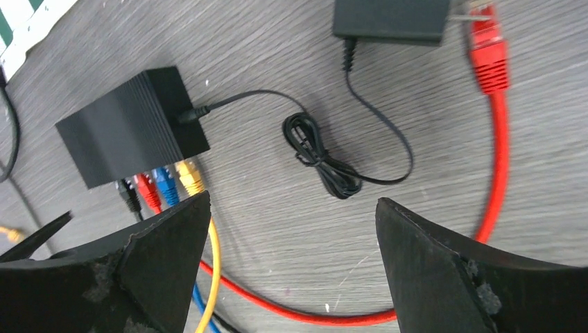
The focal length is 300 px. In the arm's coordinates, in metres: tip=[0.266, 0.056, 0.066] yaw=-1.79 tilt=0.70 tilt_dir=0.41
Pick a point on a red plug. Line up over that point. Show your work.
Red plug: at (489, 55)
Where the gripper would land: (319, 176)
Offset right in the image ≈ 0.077 m
Offset up in the image ≈ 0.069 m
Image right, in the arm's axes = (cos(yaw), sin(yaw)) = (cos(-1.79), sin(-1.79)) = (-0.217, -0.976)
Image up, in the arm's axes = (-sin(yaw), cos(yaw)) = (0.976, -0.217)
Move = offset right × image right + offset up × image up = 0.077 × (-0.217, -0.976) + 0.069 × (0.976, -0.217) = (0.051, -0.090) m
Goal = tip + move = (0.266, 0.056) + (0.051, -0.090) = (0.317, -0.034) m
Distance to move = √(0.051² + (-0.090)²) = 0.103 m
Lined up before moving (within 0.02 m)? 0.103 ≥ 0.02, so no
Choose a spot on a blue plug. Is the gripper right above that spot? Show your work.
Blue plug: at (164, 180)
Where the gripper would land: (319, 176)
Offset right in the image ≈ -0.133 m
Offset up in the image ≈ -0.024 m
Image right, in the arm's axes = (cos(yaw), sin(yaw)) = (cos(-1.79), sin(-1.79)) = (-0.217, -0.976)
Image up, in the arm's axes = (-sin(yaw), cos(yaw)) = (0.976, -0.217)
Move = offset right × image right + offset up × image up = -0.133 × (-0.217, -0.976) + (-0.024) × (0.976, -0.217) = (0.005, 0.135) m
Goal = tip + move = (0.266, 0.056) + (0.005, 0.135) = (0.271, 0.191) m
Distance to move = √(0.005² + 0.135²) = 0.135 m
Lined up (within 0.02 m)? 0.135 ≥ 0.02, so no
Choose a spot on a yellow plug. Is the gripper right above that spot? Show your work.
Yellow plug: at (191, 178)
Where the gripper would land: (319, 176)
Offset right in the image ≈ -0.104 m
Offset up in the image ≈ -0.018 m
Image right, in the arm's axes = (cos(yaw), sin(yaw)) = (cos(-1.79), sin(-1.79)) = (-0.217, -0.976)
Image up, in the arm's axes = (-sin(yaw), cos(yaw)) = (0.976, -0.217)
Move = offset right × image right + offset up × image up = -0.104 × (-0.217, -0.976) + (-0.018) × (0.976, -0.217) = (0.005, 0.105) m
Goal = tip + move = (0.266, 0.056) + (0.005, 0.105) = (0.271, 0.161) m
Distance to move = √(0.005² + 0.105²) = 0.105 m
Lined up (within 0.02 m)? 0.105 ≥ 0.02, so no
